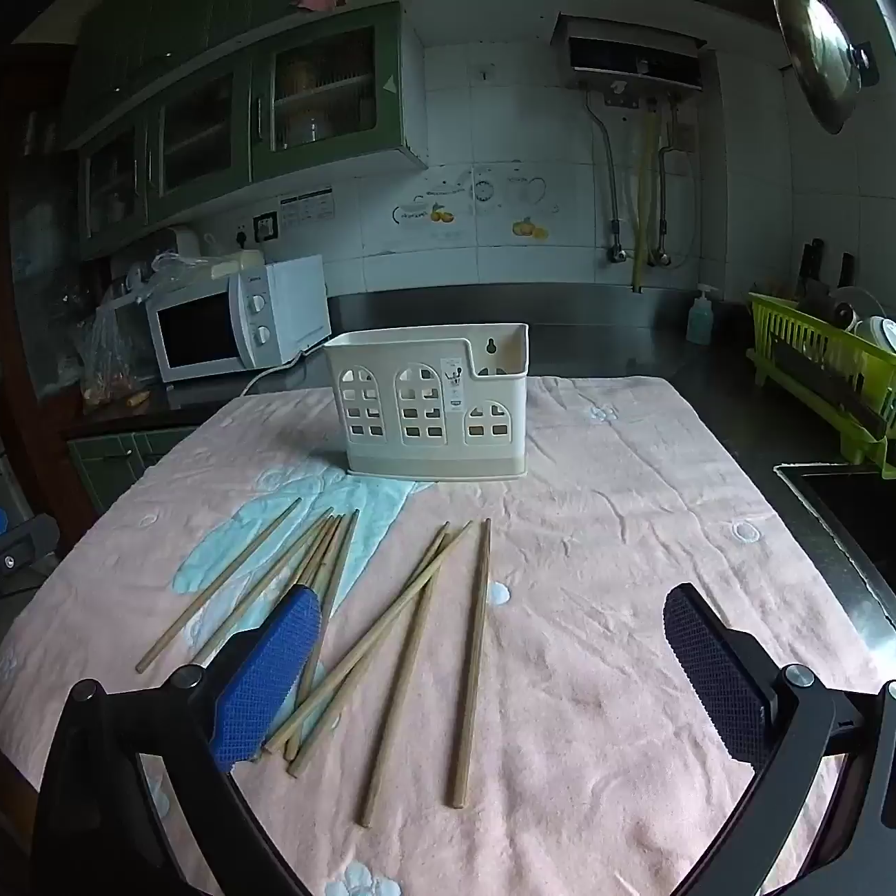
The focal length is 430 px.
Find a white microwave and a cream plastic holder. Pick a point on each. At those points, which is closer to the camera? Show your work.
White microwave: at (253, 318), depth ≈ 81.4 cm
Cream plastic holder: at (433, 402), depth ≈ 38.7 cm
Comparison: 38.7 < 81.4
Answer: cream plastic holder
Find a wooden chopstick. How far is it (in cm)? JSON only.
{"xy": [460, 782], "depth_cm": 17.6}
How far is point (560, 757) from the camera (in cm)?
18.8
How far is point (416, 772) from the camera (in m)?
0.182
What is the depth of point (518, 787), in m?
0.173
